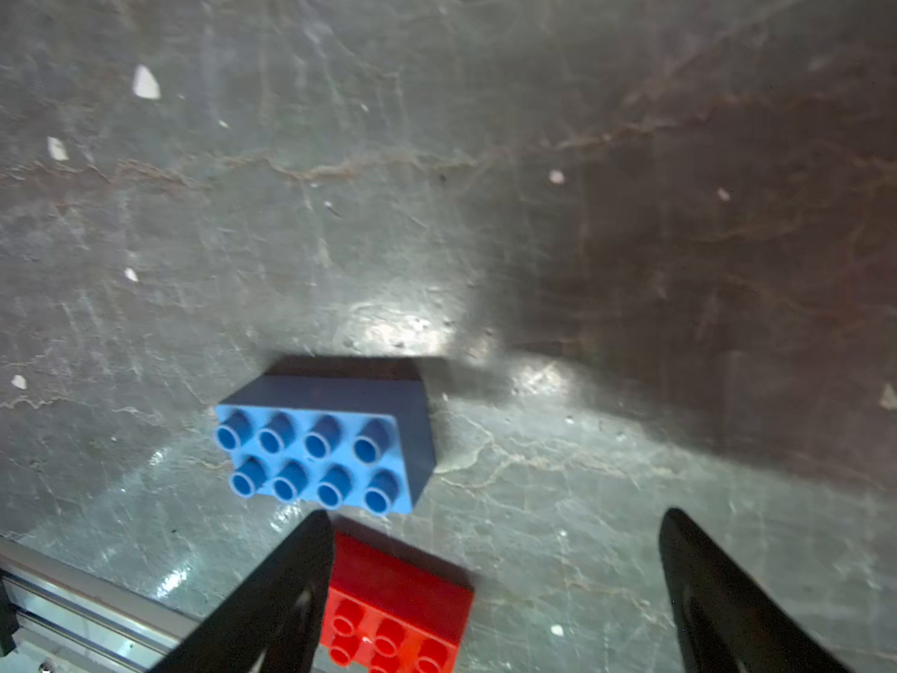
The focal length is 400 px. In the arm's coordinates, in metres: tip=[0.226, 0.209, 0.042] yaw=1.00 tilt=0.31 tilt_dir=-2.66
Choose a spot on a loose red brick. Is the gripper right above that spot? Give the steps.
Loose red brick: at (396, 608)
Where the gripper would land: (527, 448)
Gap right in the picture ≈ -0.041 m
Gap up in the picture ≈ -0.060 m
Picture right, in the arm's axes = (cos(yaw), sin(yaw)) = (cos(1.00), sin(1.00)) = (0.540, 0.841)
Picture up, in the arm's axes = (-sin(yaw), cos(yaw)) = (-0.841, 0.540)
Move = gap right × picture right + gap up × picture up = -0.041 × (0.540, 0.841) + (-0.060) × (-0.841, 0.540) = (0.028, -0.067) m
New position = tip + move = (0.226, 0.209) + (0.028, -0.067) = (0.254, 0.142) m
Length of the move = √(0.028² + (-0.067)²) = 0.073 m
Lined up (within 0.02 m)? 0.073 ≥ 0.02, so no
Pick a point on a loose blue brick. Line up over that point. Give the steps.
Loose blue brick: at (327, 453)
Where the gripper would land: (527, 448)
Gap right in the picture ≈ -0.051 m
Gap up in the picture ≈ 0.006 m
Picture right, in the arm's axes = (cos(yaw), sin(yaw)) = (cos(1.00), sin(1.00)) = (0.540, 0.841)
Picture up, in the arm's axes = (-sin(yaw), cos(yaw)) = (-0.841, 0.540)
Move = gap right × picture right + gap up × picture up = -0.051 × (0.540, 0.841) + 0.006 × (-0.841, 0.540) = (-0.033, -0.040) m
New position = tip + move = (0.226, 0.209) + (-0.033, -0.040) = (0.193, 0.169) m
Length of the move = √((-0.033)² + (-0.040)²) = 0.052 m
Lined up before moving (within 0.02 m)? 0.052 ≥ 0.02, so no
